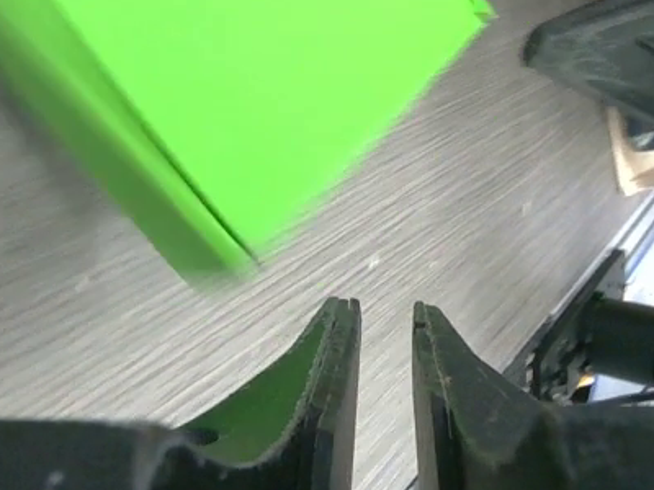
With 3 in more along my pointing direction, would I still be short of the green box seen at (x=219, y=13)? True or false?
false
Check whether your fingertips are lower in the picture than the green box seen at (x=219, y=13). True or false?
true
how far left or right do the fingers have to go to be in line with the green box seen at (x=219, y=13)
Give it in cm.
3 cm left
